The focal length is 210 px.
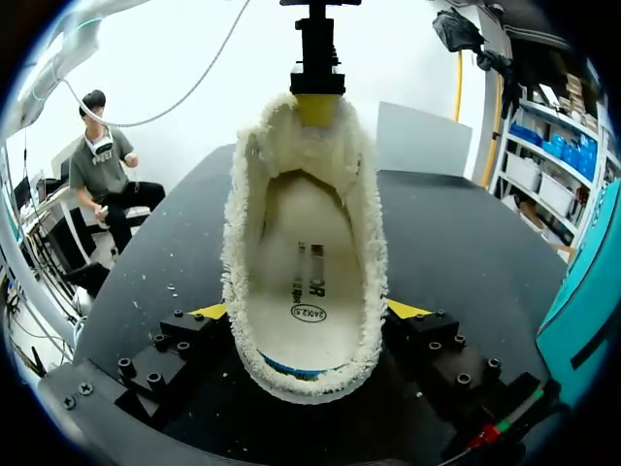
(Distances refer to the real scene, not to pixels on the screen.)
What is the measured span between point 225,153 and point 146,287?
469 mm

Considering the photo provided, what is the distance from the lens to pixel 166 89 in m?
0.975

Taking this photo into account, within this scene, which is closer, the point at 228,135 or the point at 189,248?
the point at 189,248

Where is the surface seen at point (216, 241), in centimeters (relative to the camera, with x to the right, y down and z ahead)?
(-9.2, 1.1, 18.6)

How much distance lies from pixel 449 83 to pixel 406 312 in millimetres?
2133

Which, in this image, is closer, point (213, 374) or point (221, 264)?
point (213, 374)

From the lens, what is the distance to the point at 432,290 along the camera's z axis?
5.44 inches

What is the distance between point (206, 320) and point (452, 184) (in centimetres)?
47.1

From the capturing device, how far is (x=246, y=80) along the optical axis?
1099 millimetres

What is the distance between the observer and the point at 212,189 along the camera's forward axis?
29.2 cm

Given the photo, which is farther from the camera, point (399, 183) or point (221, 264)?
point (399, 183)

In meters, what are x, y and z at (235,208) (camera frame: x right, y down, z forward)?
(-0.037, -0.011, 0.095)

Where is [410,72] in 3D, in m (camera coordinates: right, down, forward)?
(0.821, -1.302, 1.169)

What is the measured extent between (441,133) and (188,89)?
158.6cm

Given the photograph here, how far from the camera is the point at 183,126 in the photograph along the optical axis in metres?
1.191

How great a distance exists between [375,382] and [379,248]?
7.5cm

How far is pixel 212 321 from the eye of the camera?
0.252 feet

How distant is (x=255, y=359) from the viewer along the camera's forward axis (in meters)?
0.066

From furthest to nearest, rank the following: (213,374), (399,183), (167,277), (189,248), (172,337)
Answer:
1. (399,183)
2. (189,248)
3. (167,277)
4. (213,374)
5. (172,337)

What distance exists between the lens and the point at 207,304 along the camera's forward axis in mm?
125

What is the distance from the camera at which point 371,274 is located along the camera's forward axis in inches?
3.45

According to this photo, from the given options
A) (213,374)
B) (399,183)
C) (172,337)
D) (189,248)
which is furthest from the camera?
(399,183)

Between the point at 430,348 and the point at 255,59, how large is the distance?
162.2 centimetres
